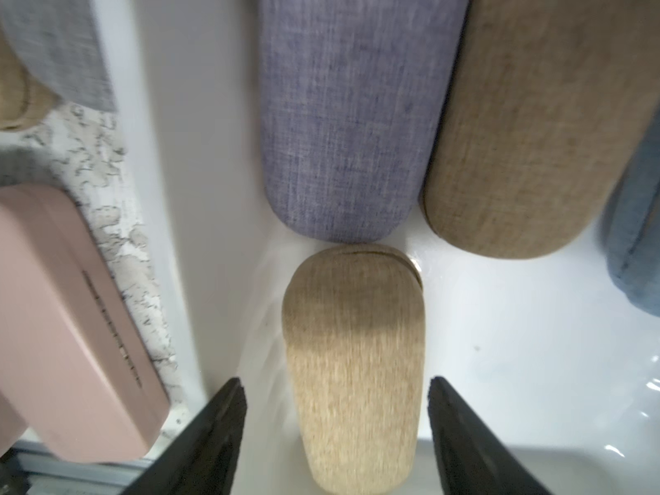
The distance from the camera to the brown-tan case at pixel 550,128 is 8.1 centimetres.
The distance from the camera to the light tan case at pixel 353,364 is 12.1 centimetres.
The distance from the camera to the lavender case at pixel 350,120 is 8.6 centimetres.
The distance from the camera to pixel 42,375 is 15.3 centimetres.
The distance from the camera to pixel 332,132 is 8.9 centimetres.
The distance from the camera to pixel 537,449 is 18.5 centimetres.
